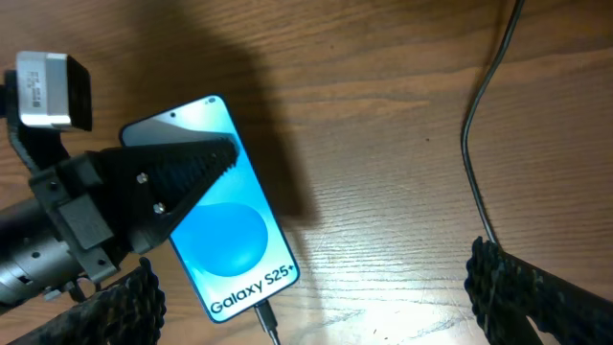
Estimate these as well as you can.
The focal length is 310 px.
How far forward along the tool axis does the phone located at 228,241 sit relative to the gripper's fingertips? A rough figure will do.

About 0.11 m.

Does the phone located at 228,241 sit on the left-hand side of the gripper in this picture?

Yep.

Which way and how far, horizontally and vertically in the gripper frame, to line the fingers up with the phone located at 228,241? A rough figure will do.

Left by 0.06 m / down by 0.07 m.

